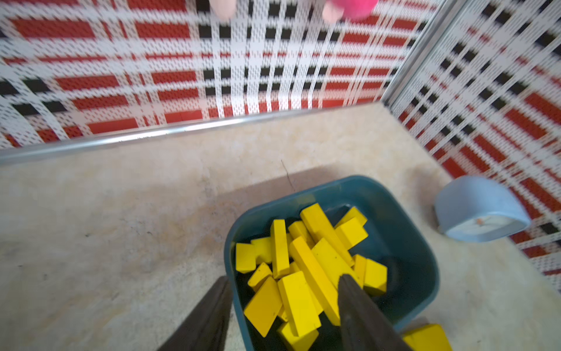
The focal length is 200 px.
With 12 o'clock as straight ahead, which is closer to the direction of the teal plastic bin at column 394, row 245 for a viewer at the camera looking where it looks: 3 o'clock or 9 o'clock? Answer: 3 o'clock
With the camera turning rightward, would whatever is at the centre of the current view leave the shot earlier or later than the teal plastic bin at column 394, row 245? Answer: earlier
